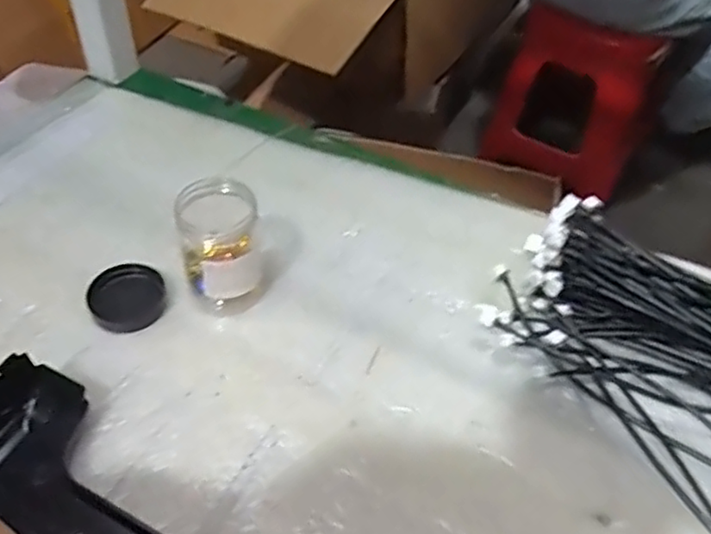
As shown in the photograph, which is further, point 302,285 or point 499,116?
point 499,116

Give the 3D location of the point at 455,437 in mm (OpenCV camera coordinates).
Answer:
(66, 113, 449)

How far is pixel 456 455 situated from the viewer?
0.44 m

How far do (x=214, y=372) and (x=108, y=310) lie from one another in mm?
97

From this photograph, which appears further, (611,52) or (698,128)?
(698,128)

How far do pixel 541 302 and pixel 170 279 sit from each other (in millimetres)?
288

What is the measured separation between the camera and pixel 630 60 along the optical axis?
4.974 ft

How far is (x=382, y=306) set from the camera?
52.2cm

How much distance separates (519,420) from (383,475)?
0.10 metres

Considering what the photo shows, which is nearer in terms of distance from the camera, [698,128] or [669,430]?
[669,430]

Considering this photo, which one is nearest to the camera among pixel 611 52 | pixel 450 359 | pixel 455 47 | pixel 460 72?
pixel 450 359

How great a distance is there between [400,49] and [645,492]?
1267 millimetres

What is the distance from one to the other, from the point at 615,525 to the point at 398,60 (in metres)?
1.30

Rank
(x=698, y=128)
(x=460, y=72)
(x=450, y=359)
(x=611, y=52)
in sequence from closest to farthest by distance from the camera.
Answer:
(x=450, y=359)
(x=611, y=52)
(x=698, y=128)
(x=460, y=72)

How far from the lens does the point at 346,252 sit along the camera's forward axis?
1.833ft

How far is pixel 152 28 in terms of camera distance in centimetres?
220.3

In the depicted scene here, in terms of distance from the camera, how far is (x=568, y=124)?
1.65 m

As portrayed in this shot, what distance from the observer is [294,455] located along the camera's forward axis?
0.43m

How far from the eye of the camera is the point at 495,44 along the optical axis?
2135 mm

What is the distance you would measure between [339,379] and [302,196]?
194 mm

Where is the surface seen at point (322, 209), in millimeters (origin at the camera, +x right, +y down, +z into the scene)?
(-29, -51, 589)

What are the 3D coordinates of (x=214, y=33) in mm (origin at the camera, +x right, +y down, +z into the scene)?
(-376, -621, 1760)

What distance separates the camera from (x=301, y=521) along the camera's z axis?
40.3 centimetres
